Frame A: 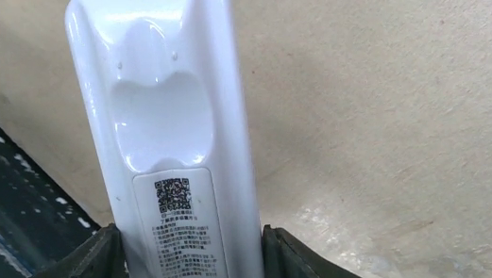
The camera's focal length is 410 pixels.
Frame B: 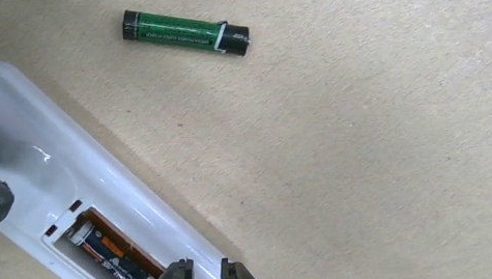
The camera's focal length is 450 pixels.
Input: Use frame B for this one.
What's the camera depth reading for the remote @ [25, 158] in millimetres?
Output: That's 149 mm.
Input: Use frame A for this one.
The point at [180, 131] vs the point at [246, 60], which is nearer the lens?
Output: The point at [180, 131] is nearer the lens.
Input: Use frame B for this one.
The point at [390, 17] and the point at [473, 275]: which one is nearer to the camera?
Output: Closer: the point at [390, 17]
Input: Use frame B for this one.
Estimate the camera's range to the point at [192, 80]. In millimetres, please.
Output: 167 mm from the camera.
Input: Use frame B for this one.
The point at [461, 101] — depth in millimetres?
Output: 182 mm or so.
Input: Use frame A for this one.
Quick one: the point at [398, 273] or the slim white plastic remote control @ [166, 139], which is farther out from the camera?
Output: That would be the point at [398, 273].
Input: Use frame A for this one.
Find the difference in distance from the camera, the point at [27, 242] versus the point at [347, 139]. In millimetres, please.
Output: The point at [27, 242] is farther by 54 mm.
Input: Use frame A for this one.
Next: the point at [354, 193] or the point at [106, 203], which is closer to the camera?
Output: The point at [354, 193] is nearer the lens.
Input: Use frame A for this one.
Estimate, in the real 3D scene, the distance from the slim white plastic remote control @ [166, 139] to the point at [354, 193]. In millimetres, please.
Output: They're about 122 mm apart.
